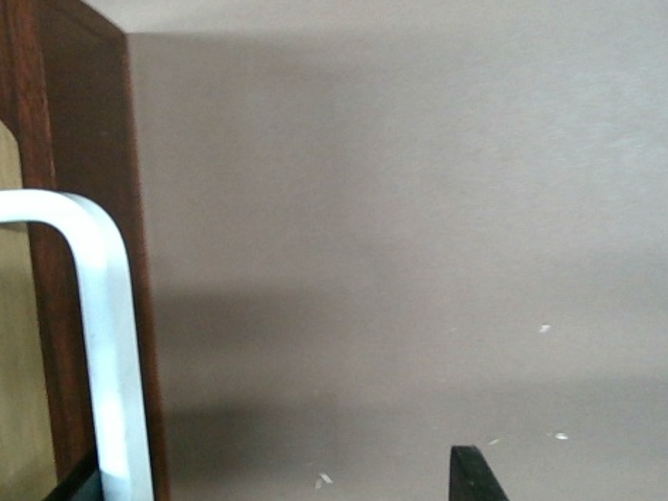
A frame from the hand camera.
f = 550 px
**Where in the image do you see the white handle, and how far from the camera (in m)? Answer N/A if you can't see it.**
(113, 347), 0.125m

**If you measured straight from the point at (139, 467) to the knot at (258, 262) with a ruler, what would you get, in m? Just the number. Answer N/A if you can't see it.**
N/A

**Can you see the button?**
no

